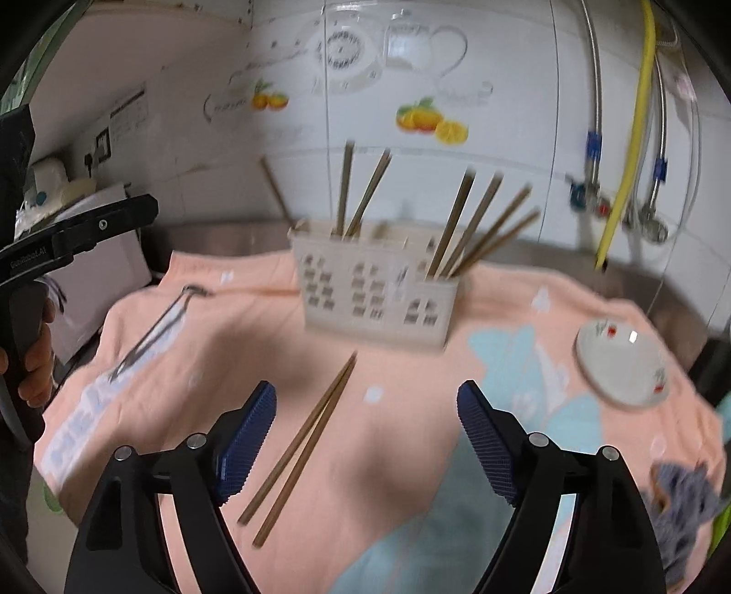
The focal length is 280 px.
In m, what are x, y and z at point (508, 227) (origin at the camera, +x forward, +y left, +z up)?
(0.371, -0.216, 0.125)

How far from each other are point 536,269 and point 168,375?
55.0 cm

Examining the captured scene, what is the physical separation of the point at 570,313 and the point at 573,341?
0.053 m

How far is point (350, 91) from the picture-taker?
11.91 inches

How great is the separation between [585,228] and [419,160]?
286 millimetres

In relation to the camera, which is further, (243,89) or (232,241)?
(232,241)

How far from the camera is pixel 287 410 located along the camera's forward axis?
279 mm

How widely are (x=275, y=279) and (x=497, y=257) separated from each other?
34.6 cm

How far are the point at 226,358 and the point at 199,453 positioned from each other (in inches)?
12.06

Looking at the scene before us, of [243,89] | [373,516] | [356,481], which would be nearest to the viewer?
[373,516]

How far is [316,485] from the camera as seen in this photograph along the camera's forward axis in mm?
213

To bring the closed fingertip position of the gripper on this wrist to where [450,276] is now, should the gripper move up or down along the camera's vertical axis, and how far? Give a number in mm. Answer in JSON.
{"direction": "up", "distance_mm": 73}

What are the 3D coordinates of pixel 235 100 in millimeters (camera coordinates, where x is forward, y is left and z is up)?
(325, 209, 342)

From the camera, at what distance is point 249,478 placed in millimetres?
213

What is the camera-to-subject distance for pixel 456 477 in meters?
0.215

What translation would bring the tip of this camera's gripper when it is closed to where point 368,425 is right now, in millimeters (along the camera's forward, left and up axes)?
(139, -2, -78)

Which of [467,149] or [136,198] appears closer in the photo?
[136,198]

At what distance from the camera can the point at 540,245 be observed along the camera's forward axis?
1.175 feet

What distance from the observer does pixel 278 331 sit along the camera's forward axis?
382 millimetres

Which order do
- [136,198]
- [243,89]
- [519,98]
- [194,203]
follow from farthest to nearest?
1. [194,203]
2. [243,89]
3. [519,98]
4. [136,198]

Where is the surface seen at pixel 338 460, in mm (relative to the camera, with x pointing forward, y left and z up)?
(234, 24, -139)

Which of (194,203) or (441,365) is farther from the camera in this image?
(194,203)

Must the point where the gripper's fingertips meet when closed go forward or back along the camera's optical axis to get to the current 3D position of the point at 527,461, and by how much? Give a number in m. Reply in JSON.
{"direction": "back", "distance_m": 0.066}

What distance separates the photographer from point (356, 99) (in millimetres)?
309

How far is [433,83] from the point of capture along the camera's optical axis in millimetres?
274

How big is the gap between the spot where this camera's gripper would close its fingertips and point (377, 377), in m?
0.194

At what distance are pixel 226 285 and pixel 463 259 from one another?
1.292 feet
